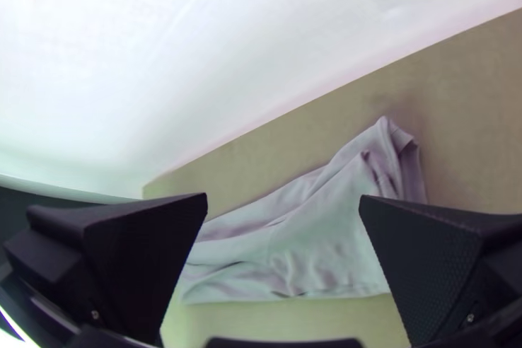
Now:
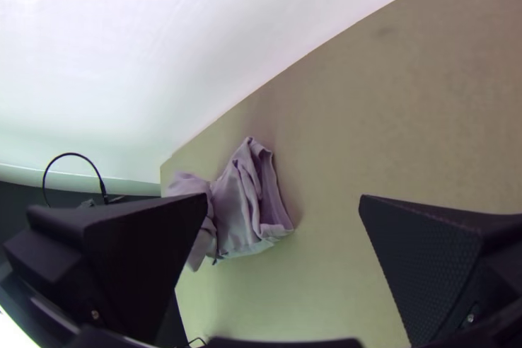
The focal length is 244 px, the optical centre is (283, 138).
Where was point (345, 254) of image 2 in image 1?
[321, 313]
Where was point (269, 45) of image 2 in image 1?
[253, 93]
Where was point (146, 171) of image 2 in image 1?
[128, 189]
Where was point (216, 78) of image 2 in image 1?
[197, 119]
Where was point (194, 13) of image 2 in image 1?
[172, 60]
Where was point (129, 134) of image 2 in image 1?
[110, 159]
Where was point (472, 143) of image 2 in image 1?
hidden
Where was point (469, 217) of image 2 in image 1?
on the gripper
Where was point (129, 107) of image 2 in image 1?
[110, 139]
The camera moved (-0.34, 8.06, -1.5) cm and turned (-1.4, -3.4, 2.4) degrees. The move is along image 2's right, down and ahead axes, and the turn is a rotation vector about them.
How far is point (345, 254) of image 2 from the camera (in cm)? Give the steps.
In image 1: (321, 313)
Lens distortion: too large to triangulate
Estimated depth ≈ 29.0 cm
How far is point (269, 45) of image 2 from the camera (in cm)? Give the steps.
In image 1: (253, 93)
Lens distortion: too large to triangulate
Estimated depth ≈ 39.6 cm
